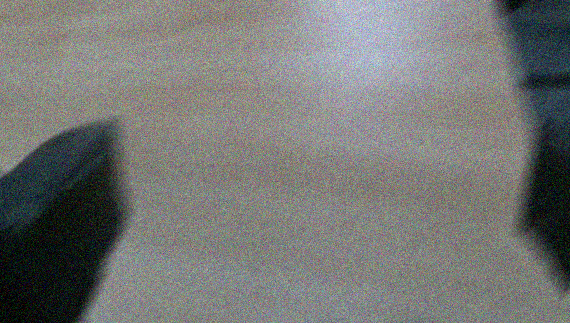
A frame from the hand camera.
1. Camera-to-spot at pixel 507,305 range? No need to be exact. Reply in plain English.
The distance between the lens and the spot at pixel 507,305 is 0.13 m.
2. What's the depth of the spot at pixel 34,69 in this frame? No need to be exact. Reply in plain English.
Relative to the camera, the spot at pixel 34,69 sits at a depth of 0.17 m.
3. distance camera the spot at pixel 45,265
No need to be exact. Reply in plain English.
Measured from the camera, the spot at pixel 45,265 is 0.07 m away.
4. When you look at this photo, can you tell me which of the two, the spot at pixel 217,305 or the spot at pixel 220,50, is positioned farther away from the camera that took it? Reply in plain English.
Of the spot at pixel 217,305 and the spot at pixel 220,50, the more distant from the viewpoint is the spot at pixel 220,50.
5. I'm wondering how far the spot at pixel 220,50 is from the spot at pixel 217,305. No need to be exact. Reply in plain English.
The distance of the spot at pixel 217,305 from the spot at pixel 220,50 is about 0.10 m.
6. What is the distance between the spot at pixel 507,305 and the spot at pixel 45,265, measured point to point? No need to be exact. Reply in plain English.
A string stretched from the spot at pixel 507,305 to the spot at pixel 45,265 would measure 0.11 m.
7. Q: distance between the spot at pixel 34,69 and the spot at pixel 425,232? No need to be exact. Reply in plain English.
The Euclidean distance from the spot at pixel 34,69 to the spot at pixel 425,232 measures 0.14 m.
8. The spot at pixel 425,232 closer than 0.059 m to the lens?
no
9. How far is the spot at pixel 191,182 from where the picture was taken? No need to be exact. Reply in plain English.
Along the camera's viewing axis, the spot at pixel 191,182 is 0.15 m out.
